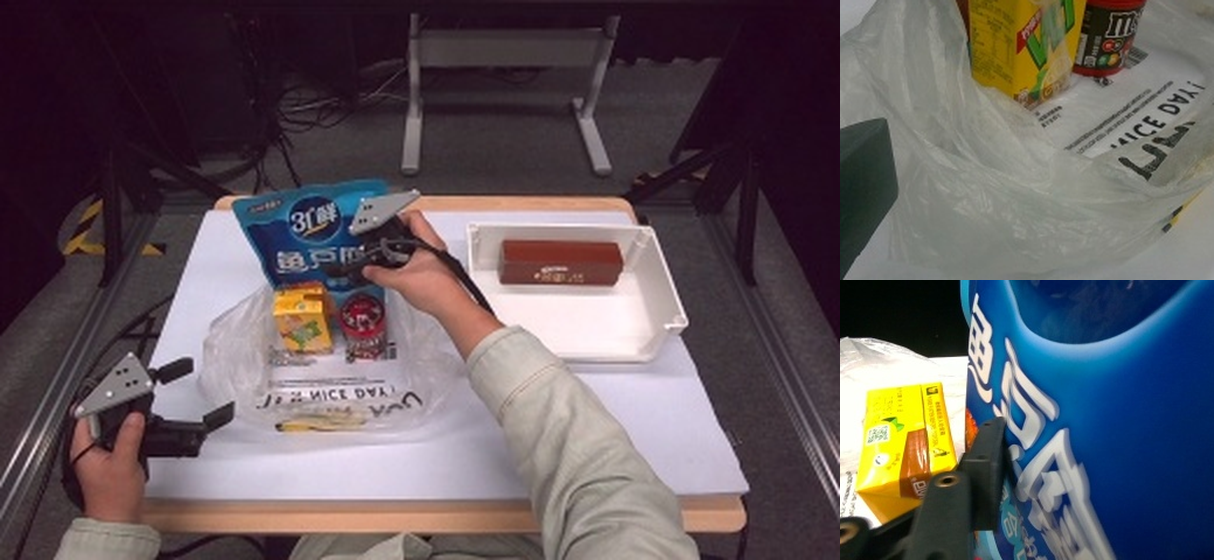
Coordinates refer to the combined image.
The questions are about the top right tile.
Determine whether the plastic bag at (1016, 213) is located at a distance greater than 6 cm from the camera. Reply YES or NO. YES.
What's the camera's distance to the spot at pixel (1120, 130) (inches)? Around 9.2 in.
